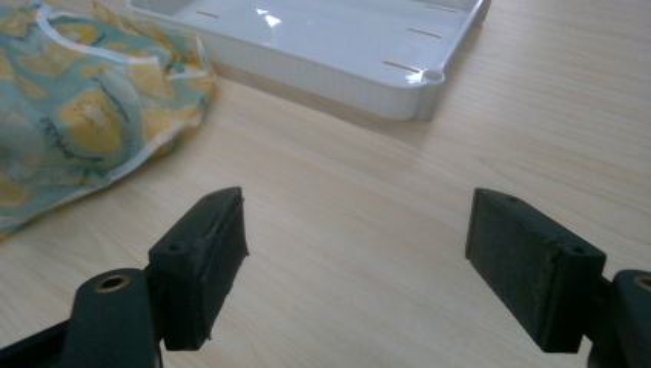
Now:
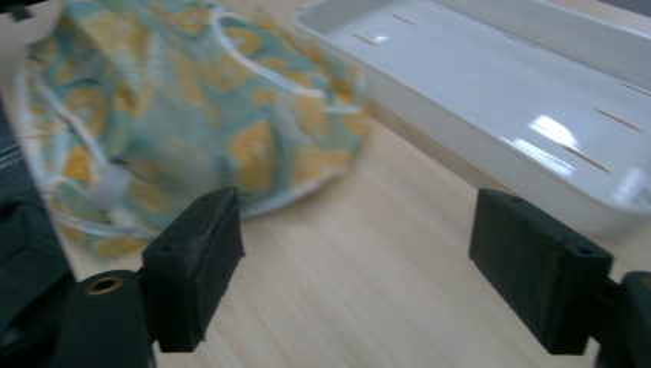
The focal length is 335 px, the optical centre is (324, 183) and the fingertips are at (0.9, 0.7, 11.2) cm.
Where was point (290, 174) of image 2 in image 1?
[141, 134]
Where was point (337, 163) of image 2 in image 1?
[185, 116]
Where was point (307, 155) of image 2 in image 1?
[152, 114]
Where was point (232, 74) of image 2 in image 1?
[62, 59]
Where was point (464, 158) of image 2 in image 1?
[301, 88]
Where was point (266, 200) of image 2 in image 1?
[125, 163]
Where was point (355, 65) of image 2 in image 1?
[193, 33]
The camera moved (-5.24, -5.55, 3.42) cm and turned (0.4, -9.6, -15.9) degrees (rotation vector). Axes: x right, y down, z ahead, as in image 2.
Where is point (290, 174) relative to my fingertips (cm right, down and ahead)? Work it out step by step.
Same point in image 1: (141, 134)
Lens distortion: small
Corrected for the turn = (141, 134) rotated by (-0.4, 9.6, 15.9) degrees = (226, 102)
Parallax in y = 102 - 174 = -72 px
Pixels from centre = 102 - 183 = -81 px
Depth = (focal length · move down - pixels from centre · move ahead) / parallax = (335 · (-5.55) - (-81) · 3.42) / (-72) = (-1859.25 - (-277.02)) / (-72) = -1582.23 / (-72) = 22.0 cm
Right of the camera = (x - centre x) · depth / focal length = (290 - 324) · 22.0 / 335 = -2.2 cm
Down from the camera = (y - centre y) · depth / focal length = (174 - 183) · 22.0 / 335 = -0.6 cm
From the fingertips = (right, down, depth) - fingertips = (-2.2, -0.6, 22.0) - (0.9, 0.7, 11.2) = (-3.1, -1.3, 10.8) cm
If I closed now, would that point be between the fingertips? no
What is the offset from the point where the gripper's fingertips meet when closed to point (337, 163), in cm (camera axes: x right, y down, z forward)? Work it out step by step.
Same point in image 1: (185, 116)
Lens distortion: small
Corrected for the turn = (185, 116) rotated by (-0.4, 9.6, 15.9) degrees = (268, 95)
Parallax in x = 268 - 337 = -69 px
Pixels from centre = 268 - 324 = -56 px
Depth = (focal length · move right - pixels from centre · move ahead) / parallax = (335 · (-5.24) - (-56) · 3.42) / (-69) = (-1755.4 - (-191.52)) / (-69) = -1563.88 / (-69) = 22.7 cm
Right of the camera = (x - centre x) · depth / focal length = (337 - 324) · 22.7 / 335 = 0.9 cm
Down from the camera = (y - centre y) · depth / focal length = (163 - 183) · 22.7 / 335 = -1.4 cm
From the fingertips = (right, down, depth) - fingertips = (0.9, -1.4, 22.7) - (0.9, 0.7, 11.2) = (0.0, -2.1, 11.5) cm
If I closed now, would that point be between the fingertips? no
